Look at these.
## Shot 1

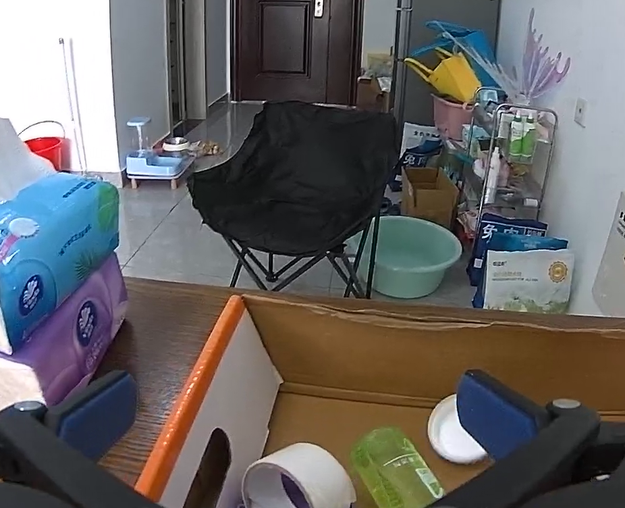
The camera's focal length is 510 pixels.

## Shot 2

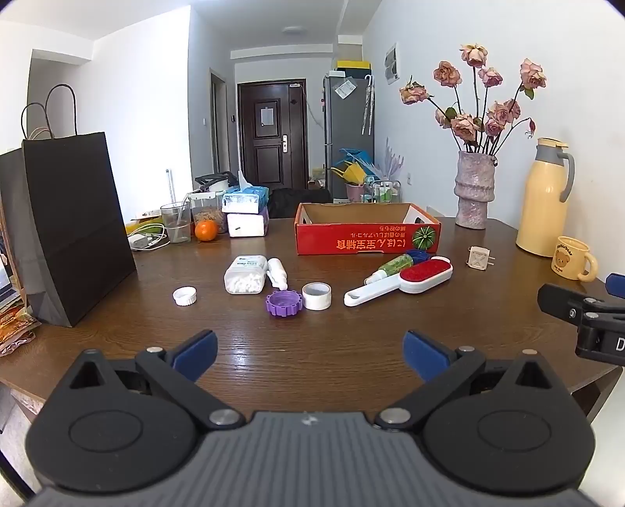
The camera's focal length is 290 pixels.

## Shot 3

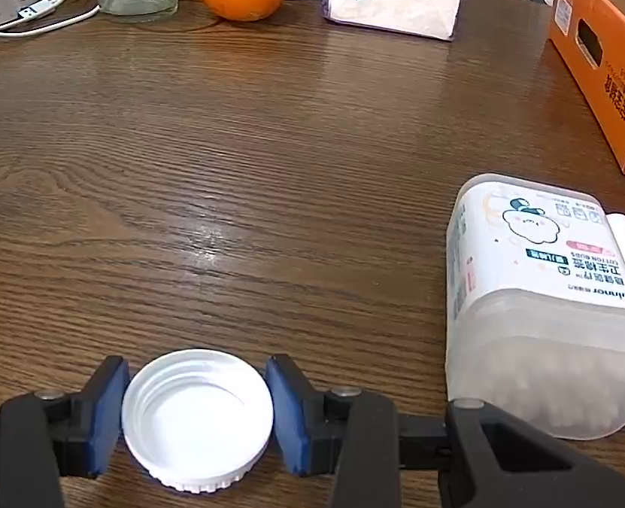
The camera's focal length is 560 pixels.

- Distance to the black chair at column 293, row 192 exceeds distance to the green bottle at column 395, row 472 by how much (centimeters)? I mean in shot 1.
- Roughly 128.4 centimeters farther from the camera.
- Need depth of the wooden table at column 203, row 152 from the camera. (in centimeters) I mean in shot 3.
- Roughly 25.8 centimeters from the viewpoint.
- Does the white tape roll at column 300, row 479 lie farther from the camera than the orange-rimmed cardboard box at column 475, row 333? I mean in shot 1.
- No.
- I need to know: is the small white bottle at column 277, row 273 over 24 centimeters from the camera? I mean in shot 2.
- Yes.
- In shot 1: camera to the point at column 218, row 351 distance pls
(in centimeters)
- It's 24.2 centimeters away.
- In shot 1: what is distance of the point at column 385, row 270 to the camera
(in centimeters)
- Close to 165.4 centimeters.
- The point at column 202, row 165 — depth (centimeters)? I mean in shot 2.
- Looks like 310.5 centimeters.
